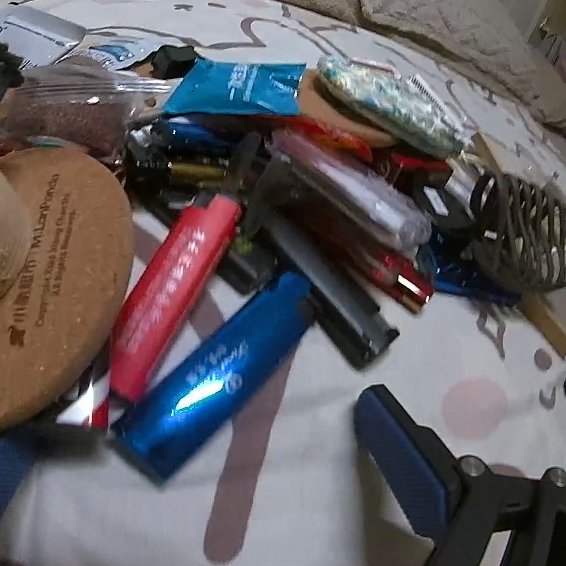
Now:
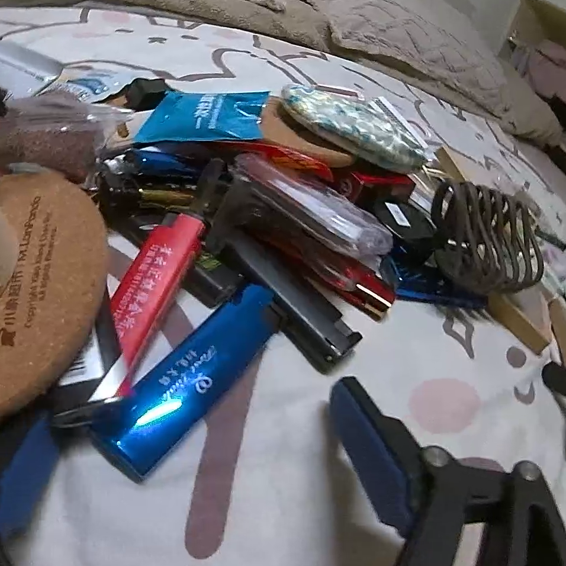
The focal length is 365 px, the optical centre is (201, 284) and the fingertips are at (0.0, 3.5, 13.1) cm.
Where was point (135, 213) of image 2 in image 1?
[164, 189]
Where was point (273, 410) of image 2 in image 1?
[304, 411]
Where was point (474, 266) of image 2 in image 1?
[512, 262]
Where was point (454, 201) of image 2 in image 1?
[497, 193]
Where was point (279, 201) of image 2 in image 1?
[319, 182]
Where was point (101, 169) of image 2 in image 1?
[126, 140]
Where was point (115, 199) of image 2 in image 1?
[142, 174]
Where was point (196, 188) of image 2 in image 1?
[229, 164]
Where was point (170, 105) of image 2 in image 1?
[200, 73]
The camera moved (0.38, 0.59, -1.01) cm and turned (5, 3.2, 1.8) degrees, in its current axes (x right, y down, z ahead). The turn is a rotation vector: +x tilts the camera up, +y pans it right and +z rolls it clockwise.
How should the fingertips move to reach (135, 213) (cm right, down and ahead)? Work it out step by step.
Match in image 1: (164, 189)
Lens distortion: small
Without the rotation = (164, 189) rotated by (-5, -3.2, -1.8) degrees = (142, 223)
Shift in y = 223 − 213 = 10 px
Pixels from centre = 223 − 284 = -61 px
Depth = (focal length × move down − pixels from centre × move ahead) ÷ shift = (365 × 0.59 − (-61) × (-1.01)) ÷ 10 = (215.35 − 61.61) ÷ 10 = 153.74 ÷ 10 = 15.4 cm
Right of the camera = (x − centre x) × depth ÷ focal length = (135 − 201) × 15.4 ÷ 365 = -2.8 cm
Down from the camera = (y − centre y) × depth ÷ focal length = (213 − 284) × 15.4 ÷ 365 = -3.0 cm
Offset = (right, down, depth) − fingertips = (-2.8, -3.0, 15.4) − (0.0, 3.5, 13.1) = (-2.8, -6.5, 2.3) cm
Would the fingertips close on that exact spot? no
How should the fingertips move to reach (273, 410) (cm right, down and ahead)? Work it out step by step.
Match in image 1: (304, 411)
Lens distortion: large, but it mostly cancels out here
Without the rotation = (304, 411) rotated by (-5, -3.2, -1.8) degrees = (290, 443)
Shift in y = 443 − 410 = 33 px
Pixels from centre = 443 − 284 = 159 px
Depth = (focal length × move down − pixels from centre × move ahead) ÷ shift = (365 × 0.59 − 159 × (-1.01)) ÷ 33 = (215.35 − (-160.59)) ÷ 33 = 375.94 ÷ 33 = 11.4 cm
Right of the camera ≈ 2.4 cm
Down from the camera ≈ 4.2 cm
Offset = (right, down, depth) − fingertips = (2.4, 4.2, 11.4) − (0.0, 3.5, 13.1) = (2.4, 0.7, -1.7) cm
Would the fingertips close on that exact spot? maybe
